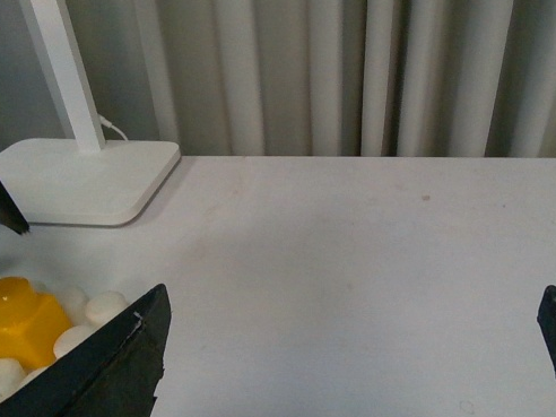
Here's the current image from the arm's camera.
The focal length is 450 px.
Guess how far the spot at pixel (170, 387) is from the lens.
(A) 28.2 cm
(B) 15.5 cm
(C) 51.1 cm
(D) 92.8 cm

(A)

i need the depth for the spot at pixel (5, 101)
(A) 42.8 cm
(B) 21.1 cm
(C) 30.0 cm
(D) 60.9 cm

(D)

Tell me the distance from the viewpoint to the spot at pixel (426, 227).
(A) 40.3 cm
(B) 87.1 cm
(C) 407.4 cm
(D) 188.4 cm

(A)

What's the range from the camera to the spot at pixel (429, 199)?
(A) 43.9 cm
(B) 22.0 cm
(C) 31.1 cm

(A)

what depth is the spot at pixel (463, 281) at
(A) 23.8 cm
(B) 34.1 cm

(B)

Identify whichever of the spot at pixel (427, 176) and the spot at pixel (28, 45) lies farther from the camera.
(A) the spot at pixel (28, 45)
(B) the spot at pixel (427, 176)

(A)

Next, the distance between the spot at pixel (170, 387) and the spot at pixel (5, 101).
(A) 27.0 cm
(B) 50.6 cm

(B)

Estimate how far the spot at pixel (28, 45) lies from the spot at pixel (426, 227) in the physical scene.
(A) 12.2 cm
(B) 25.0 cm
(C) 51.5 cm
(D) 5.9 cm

(C)

